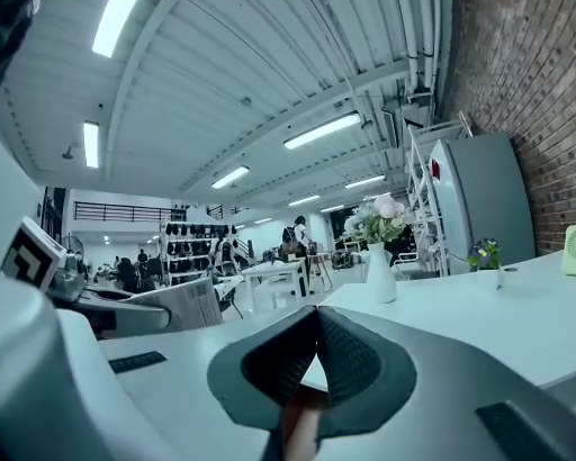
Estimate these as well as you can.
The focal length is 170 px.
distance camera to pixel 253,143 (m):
2.581
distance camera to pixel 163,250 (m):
3.718
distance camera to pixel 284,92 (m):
1.834
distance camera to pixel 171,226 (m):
3.705
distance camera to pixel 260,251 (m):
4.656
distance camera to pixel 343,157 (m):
3.475
